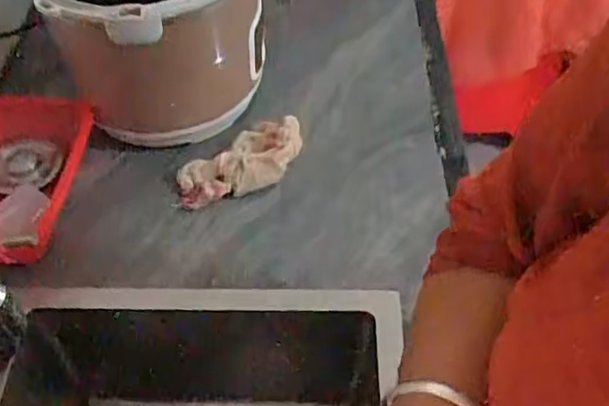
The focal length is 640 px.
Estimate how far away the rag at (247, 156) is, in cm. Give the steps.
Opposite edges: (180, 194), (302, 137)
True span ≈ 14.5 cm
Span in pixels = √((302 − 180)² + (194 − 137)²) = 135 px
Distance = focal length × true span ÷ span in pixels = 640 × 14.5 ÷ 135 = 68.7 cm
